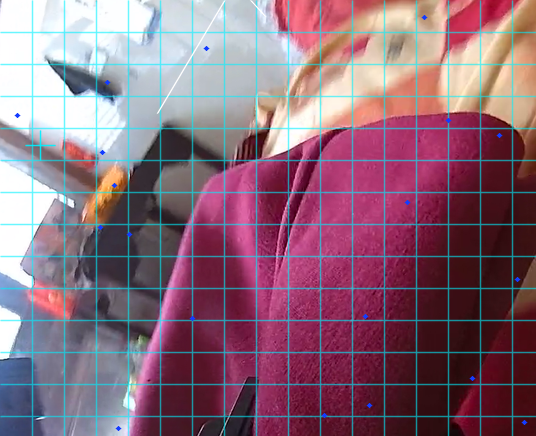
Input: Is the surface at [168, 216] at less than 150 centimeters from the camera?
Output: No
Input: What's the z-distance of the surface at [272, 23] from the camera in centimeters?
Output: 94.5 centimeters
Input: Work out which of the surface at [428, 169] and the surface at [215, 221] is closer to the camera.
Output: The surface at [428, 169]
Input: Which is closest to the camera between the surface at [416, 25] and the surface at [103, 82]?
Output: The surface at [416, 25]
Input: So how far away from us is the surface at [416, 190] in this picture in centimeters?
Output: 9.2 centimeters
